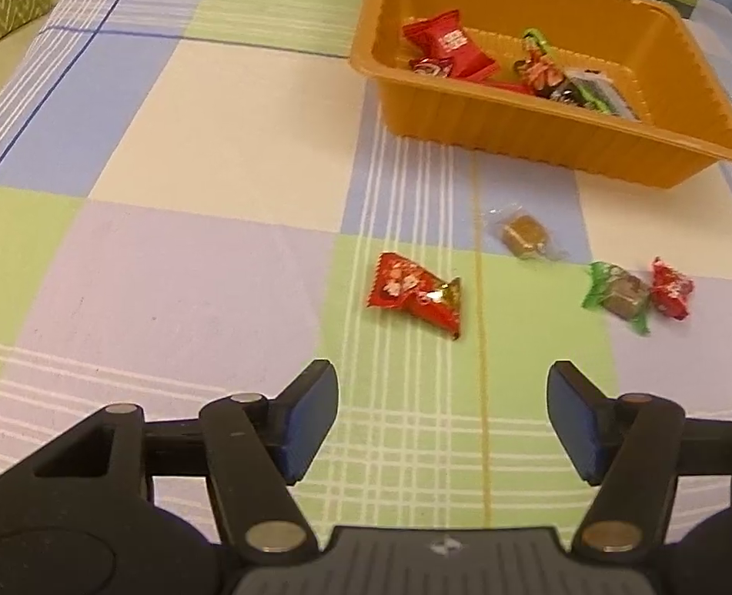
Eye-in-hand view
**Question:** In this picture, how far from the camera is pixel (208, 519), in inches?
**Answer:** 8.3 in

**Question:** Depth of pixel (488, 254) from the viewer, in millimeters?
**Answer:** 317 mm

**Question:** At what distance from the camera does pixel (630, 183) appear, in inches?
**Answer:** 14.6 in

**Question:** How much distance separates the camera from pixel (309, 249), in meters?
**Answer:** 0.303 m

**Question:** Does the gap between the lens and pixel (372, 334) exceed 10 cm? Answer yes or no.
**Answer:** yes

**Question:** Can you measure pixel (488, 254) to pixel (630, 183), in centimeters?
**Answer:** 14.2 cm

